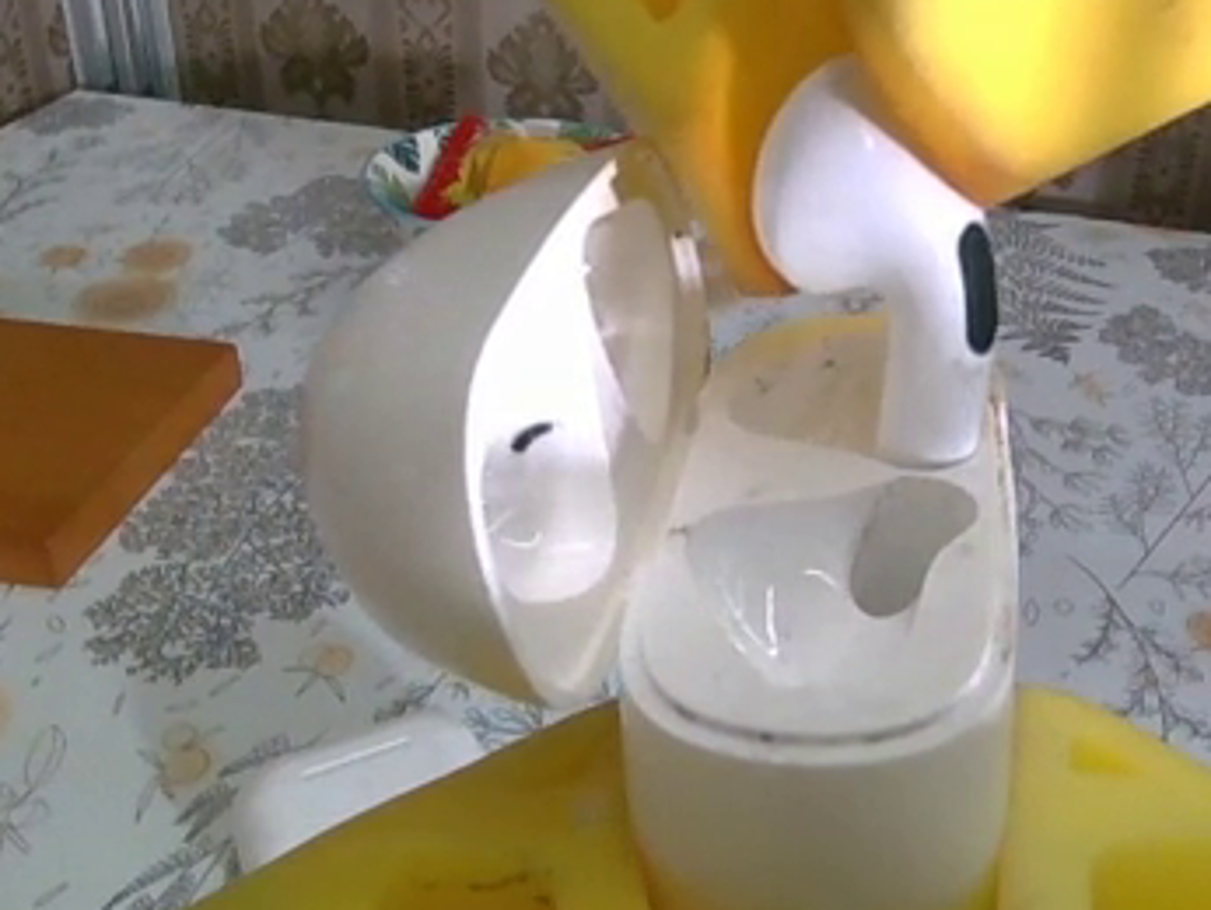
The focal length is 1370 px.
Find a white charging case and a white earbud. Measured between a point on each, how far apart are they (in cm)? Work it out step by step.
White charging case: at (817, 754), depth ≈ 6.1 cm
White earbud: at (887, 257), depth ≈ 7.9 cm
Gap across the image ≈ 2.3 cm
Depth gap = 7.9 - 6.1 = 1.8 cm
Total distance = sqrt(gap across the image^2 + depth gap^2) = sqrt(2.3^2 + 1.8^2) = 2.9 cm
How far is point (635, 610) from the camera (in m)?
0.070
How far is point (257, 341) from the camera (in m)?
0.542
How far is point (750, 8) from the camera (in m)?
0.083
